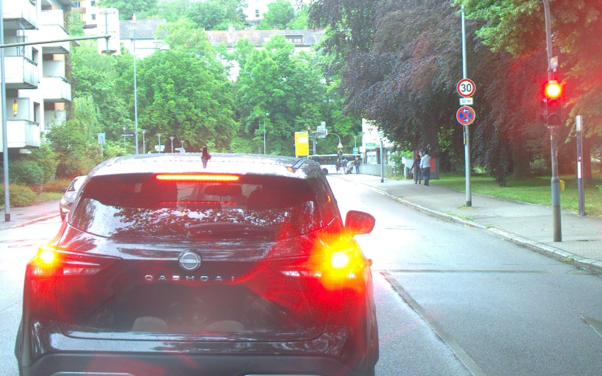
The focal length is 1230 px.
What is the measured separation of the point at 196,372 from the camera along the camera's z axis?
572cm

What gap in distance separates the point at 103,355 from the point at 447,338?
6137mm

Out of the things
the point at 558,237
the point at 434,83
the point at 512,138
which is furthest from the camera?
the point at 512,138

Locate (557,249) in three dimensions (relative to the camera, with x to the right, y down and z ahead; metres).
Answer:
(4.65, 1.11, 22.35)

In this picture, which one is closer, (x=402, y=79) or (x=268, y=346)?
(x=268, y=346)

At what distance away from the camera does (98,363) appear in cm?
583

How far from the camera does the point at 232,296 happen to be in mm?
5739

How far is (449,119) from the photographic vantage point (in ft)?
205

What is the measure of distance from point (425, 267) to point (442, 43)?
29832 mm

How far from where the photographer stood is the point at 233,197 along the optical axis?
5816 mm

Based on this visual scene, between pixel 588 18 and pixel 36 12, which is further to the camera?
pixel 36 12

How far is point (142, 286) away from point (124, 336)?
243 mm

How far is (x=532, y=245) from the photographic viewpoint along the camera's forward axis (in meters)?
24.2

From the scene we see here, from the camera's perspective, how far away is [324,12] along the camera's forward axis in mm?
65985

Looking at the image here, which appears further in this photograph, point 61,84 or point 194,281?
point 61,84

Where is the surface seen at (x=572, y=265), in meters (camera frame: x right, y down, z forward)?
(4.36, 1.23, 19.81)

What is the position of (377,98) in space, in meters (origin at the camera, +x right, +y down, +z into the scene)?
(3.52, -4.06, 56.65)

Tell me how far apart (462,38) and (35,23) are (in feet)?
69.4

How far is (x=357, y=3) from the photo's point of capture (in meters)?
64.0

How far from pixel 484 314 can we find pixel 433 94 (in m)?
41.7

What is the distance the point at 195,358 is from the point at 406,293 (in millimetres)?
9555

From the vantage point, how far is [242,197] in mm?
5807

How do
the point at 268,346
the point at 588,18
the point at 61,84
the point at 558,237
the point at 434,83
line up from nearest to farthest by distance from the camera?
the point at 268,346 → the point at 558,237 → the point at 588,18 → the point at 434,83 → the point at 61,84
